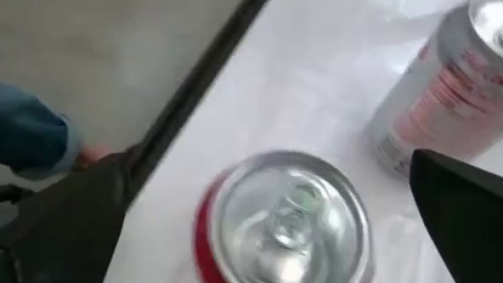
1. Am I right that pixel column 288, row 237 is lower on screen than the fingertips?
yes
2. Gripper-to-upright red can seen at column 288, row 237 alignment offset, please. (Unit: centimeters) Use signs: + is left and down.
-0.7, 3.0
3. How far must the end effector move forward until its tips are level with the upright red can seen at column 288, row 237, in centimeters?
0.9
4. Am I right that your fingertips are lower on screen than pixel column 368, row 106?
yes
